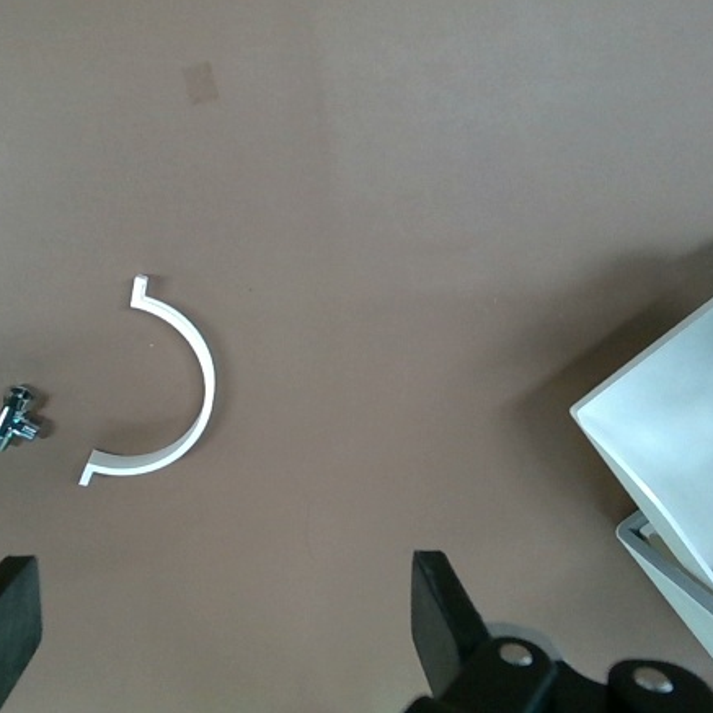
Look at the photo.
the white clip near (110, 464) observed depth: 57.1 centimetres
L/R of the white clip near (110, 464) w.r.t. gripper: left
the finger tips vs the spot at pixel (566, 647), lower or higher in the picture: higher
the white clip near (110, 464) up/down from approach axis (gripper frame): 9.6 centimetres down
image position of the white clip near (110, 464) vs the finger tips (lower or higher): higher
